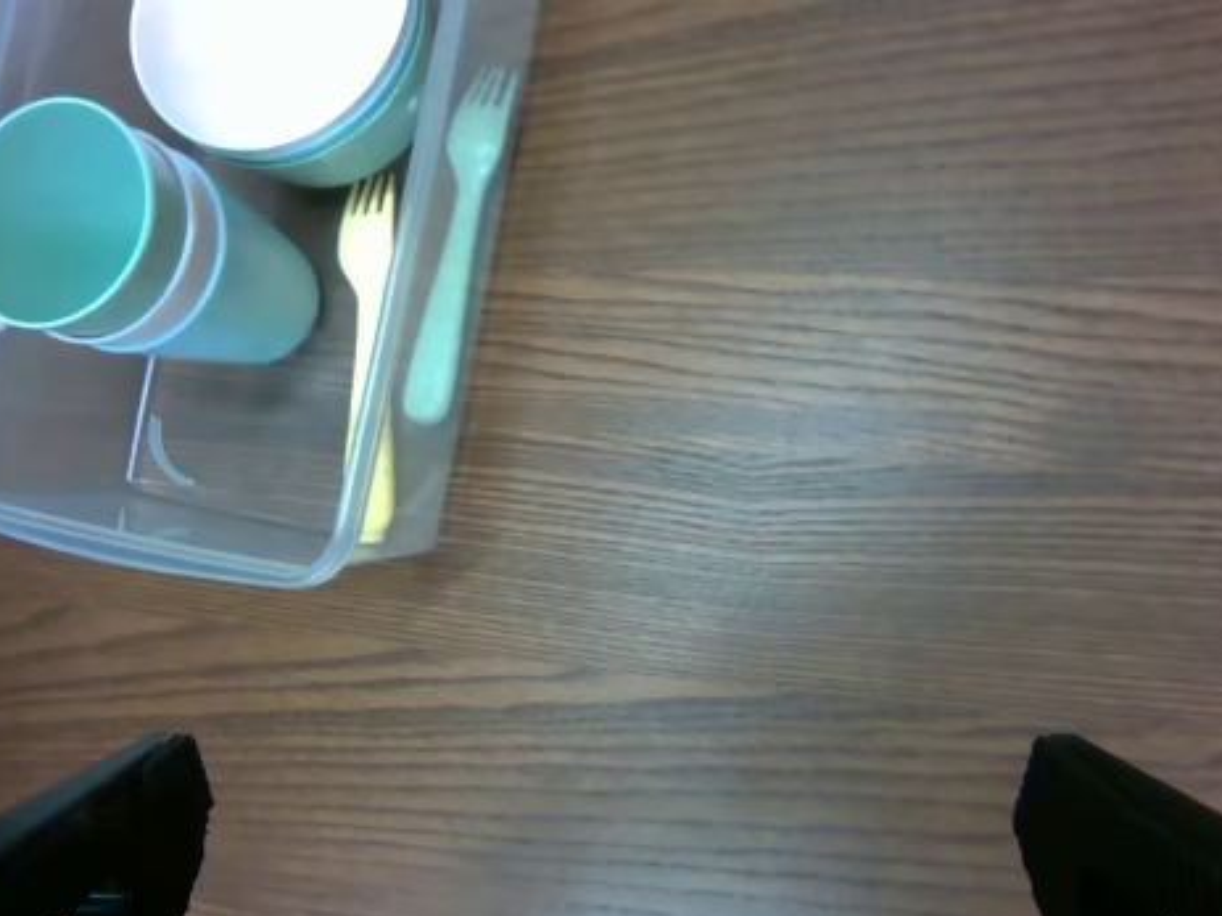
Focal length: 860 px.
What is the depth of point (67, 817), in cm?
7.3
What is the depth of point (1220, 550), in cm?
29.9
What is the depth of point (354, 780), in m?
0.36
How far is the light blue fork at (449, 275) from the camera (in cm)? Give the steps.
Physical size: about 13.4 cm
Edge pixels: (419, 420), (492, 69)
Apparent size = sqrt((492 - 419)^2 + (420 - 69)^2) = 359 px
Depth = focal length * physical size / apparent size = 860 * 13.4 / 359 = 32.1 cm
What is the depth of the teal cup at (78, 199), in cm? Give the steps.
Physical size: about 7.6 cm
Edge pixels: (16, 326), (119, 119)
Apparent size = sqrt((119 - 16)^2 + (326 - 119)^2) = 231 px
Depth = focal length * physical size / apparent size = 860 * 7.6 / 231 = 28.3 cm
